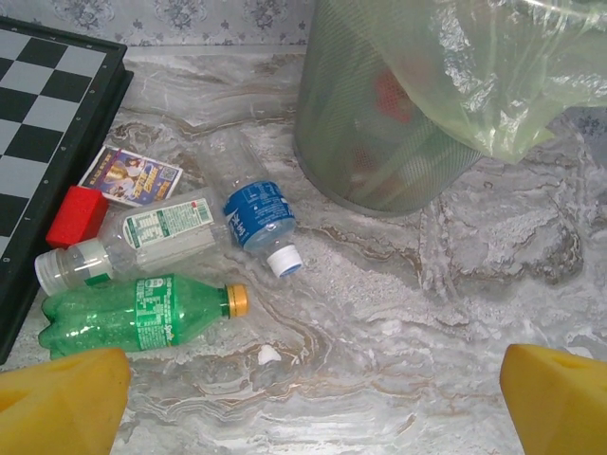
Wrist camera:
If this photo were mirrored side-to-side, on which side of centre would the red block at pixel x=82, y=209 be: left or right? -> right
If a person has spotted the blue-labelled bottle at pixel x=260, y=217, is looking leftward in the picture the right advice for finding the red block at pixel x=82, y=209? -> yes
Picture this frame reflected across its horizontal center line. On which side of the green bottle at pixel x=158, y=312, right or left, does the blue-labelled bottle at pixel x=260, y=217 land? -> right
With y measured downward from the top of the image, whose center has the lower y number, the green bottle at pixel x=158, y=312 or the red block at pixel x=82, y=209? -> the red block
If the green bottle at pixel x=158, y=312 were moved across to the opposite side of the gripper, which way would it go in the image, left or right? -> right
